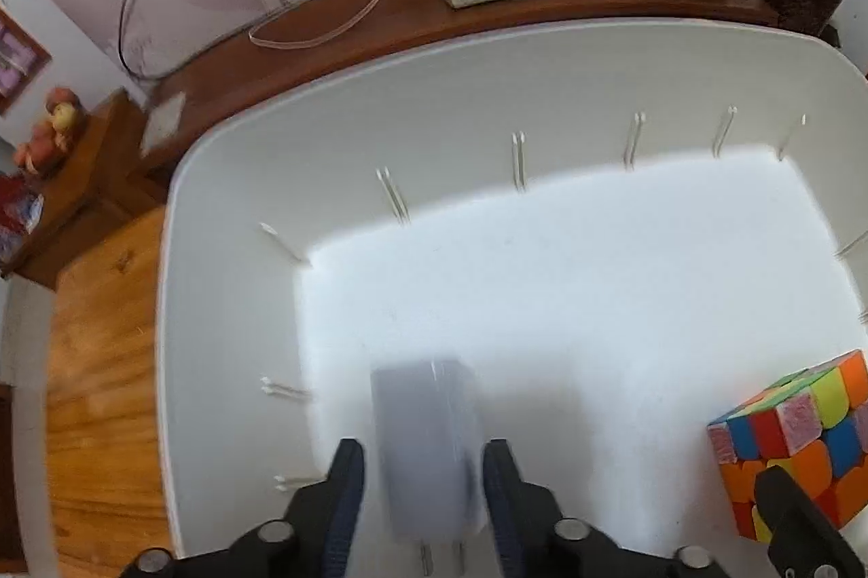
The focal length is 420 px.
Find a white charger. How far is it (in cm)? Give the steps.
Location: (426, 448)
Edges: (418, 359), (444, 544)
Size in the image = √((444 − 418)² + (544 − 359)²) = 187 px
Physical size ≈ 5.8 cm
Distance from the camera = focal length × physical size / size in the image = 420 × 5.8 / 187 = 13.0 cm
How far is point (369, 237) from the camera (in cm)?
19.5
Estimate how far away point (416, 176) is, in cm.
16.9
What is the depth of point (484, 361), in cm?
17.0
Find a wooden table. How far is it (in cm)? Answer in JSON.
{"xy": [100, 368], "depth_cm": 22.4}
